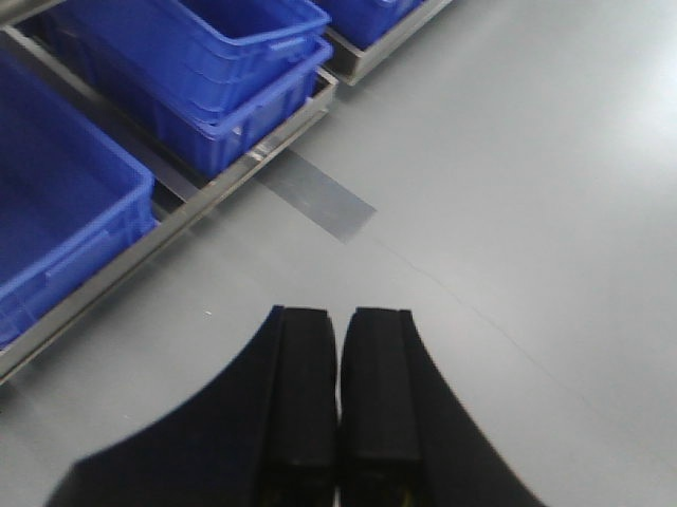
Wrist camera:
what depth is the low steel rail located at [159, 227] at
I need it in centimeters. The low steel rail located at [159, 227] sits about 104.7cm away.
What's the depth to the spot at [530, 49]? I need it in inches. Around 70.6in.
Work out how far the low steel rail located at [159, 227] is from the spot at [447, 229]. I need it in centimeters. Close to 70.1cm.
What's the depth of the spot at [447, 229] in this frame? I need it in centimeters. The camera is 132.6cm from the spot at [447, 229].
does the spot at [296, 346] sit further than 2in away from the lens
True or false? True
